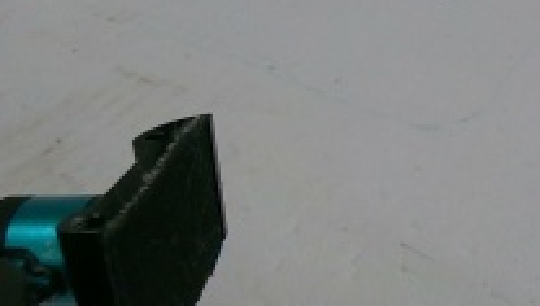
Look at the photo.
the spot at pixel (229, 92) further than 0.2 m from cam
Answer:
yes
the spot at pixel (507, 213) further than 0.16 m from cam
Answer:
yes
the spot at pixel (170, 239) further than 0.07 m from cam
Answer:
yes
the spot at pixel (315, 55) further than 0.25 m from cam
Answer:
yes
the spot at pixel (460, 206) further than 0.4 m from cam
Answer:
no
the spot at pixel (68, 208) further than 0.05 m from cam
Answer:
yes
